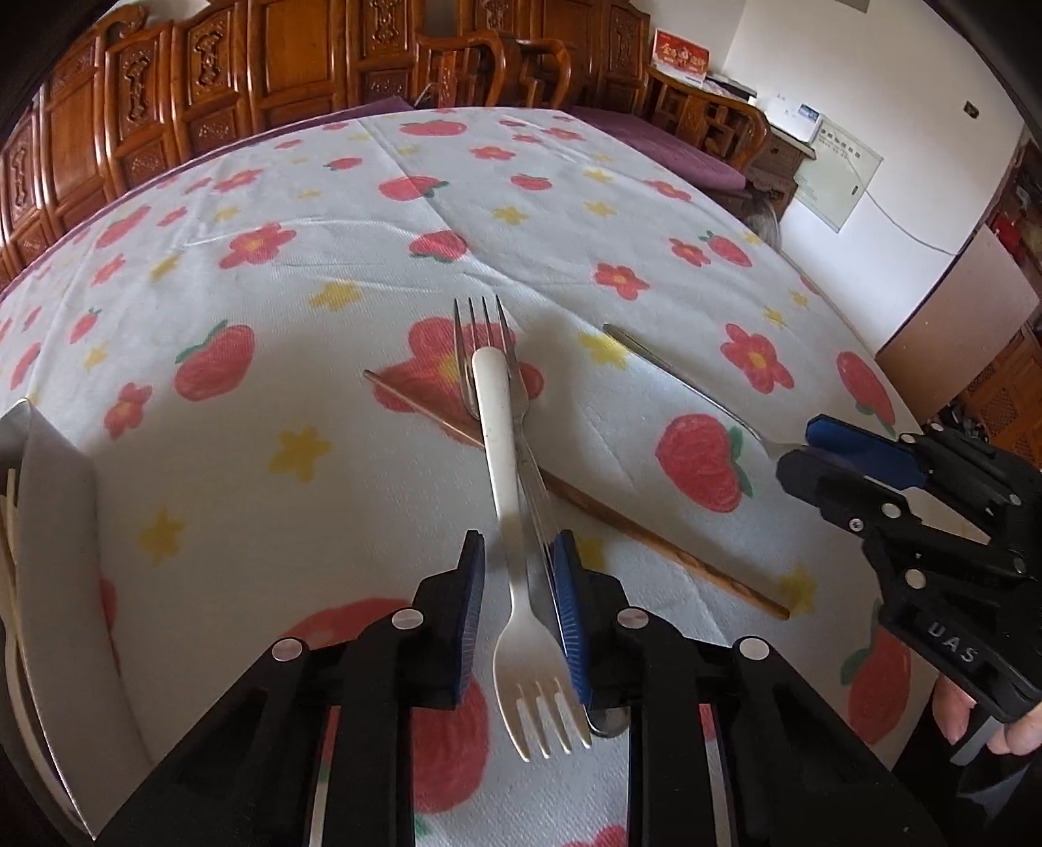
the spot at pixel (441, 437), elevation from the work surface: 0.0 centimeters
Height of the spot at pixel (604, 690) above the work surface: 5.8 centimeters
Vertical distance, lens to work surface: 13.3 centimeters
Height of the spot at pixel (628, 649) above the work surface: 5.6 centimeters
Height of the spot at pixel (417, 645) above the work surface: 4.7 centimeters
